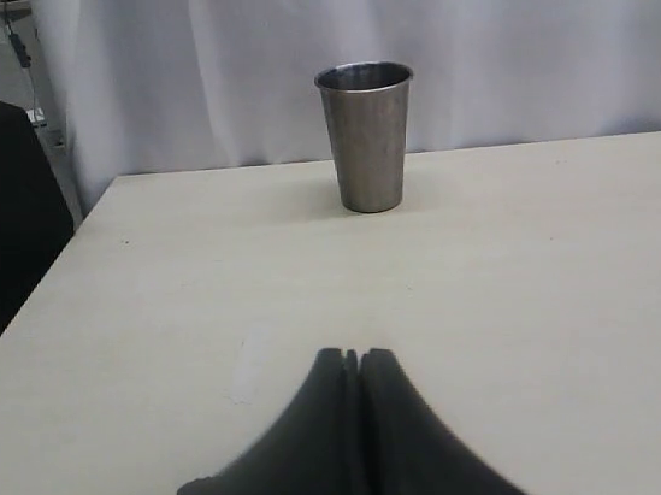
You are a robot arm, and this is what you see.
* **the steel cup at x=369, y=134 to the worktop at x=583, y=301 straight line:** 23 cm
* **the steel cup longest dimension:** 14 cm
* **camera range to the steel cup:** 53 cm
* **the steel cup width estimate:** 7 cm
